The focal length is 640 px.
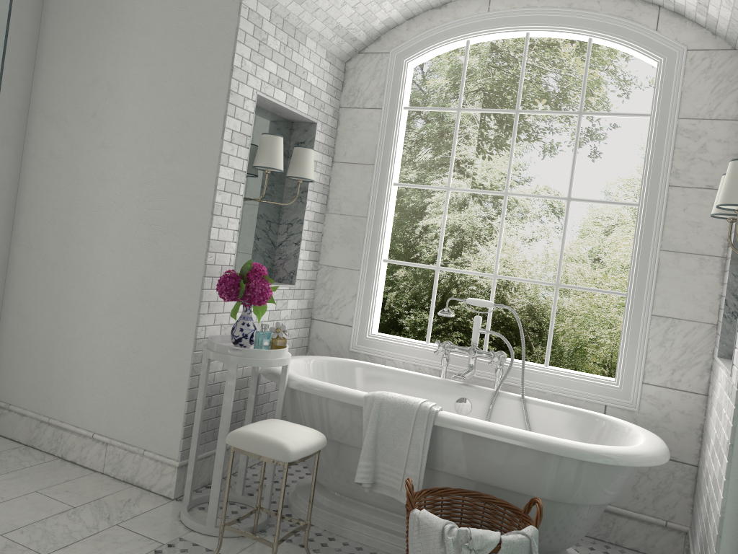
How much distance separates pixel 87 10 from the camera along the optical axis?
389cm

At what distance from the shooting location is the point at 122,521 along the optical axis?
3.08m

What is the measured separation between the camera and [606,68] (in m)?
8.64

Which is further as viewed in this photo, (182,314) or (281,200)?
(281,200)

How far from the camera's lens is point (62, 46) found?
13.0 feet

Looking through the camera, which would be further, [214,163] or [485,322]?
[485,322]

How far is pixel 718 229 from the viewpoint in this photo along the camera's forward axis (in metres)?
3.47

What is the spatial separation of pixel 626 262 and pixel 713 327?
518cm

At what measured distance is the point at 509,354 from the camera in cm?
897

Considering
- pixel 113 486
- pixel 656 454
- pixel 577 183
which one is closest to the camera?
pixel 656 454

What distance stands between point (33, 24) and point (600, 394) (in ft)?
13.5

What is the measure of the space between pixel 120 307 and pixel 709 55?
11.8ft

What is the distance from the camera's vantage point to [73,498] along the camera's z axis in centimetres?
326

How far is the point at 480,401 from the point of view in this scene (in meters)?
3.67

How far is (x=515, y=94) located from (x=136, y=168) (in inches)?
264

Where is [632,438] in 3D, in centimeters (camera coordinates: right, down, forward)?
(130, 92, 314)

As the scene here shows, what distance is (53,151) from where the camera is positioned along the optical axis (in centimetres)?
394

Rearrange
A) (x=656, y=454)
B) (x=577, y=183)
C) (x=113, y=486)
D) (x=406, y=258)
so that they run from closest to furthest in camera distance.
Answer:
(x=656, y=454) < (x=113, y=486) < (x=577, y=183) < (x=406, y=258)

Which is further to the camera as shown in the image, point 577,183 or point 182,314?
point 577,183

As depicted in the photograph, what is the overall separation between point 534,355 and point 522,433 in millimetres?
6278

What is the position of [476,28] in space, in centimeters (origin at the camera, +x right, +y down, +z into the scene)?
(69, -143, 411)

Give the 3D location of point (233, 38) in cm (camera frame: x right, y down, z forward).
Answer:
(-72, -113, 341)

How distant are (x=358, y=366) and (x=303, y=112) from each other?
1.65 m
